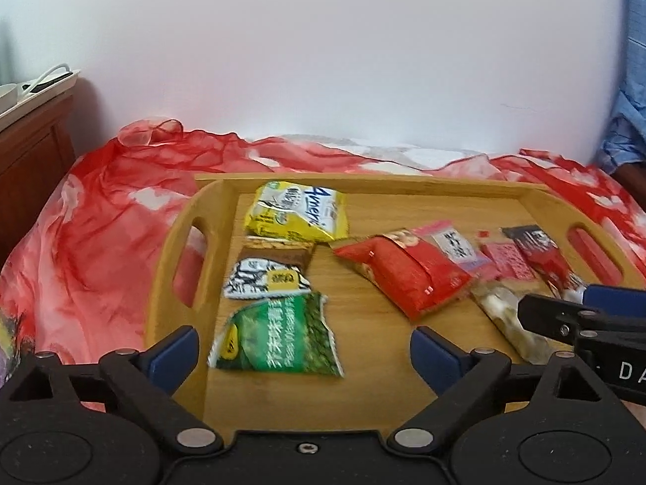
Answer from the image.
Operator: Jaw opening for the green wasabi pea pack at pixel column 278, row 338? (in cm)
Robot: 6.0 centimetres.
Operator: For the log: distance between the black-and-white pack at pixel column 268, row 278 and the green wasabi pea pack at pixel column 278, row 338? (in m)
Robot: 0.049 metres.
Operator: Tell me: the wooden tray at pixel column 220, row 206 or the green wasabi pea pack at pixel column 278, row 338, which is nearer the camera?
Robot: The green wasabi pea pack.
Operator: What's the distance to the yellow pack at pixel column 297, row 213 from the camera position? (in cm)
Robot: 28.1 centimetres.
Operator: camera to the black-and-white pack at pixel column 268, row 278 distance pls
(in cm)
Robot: 23.3 centimetres.
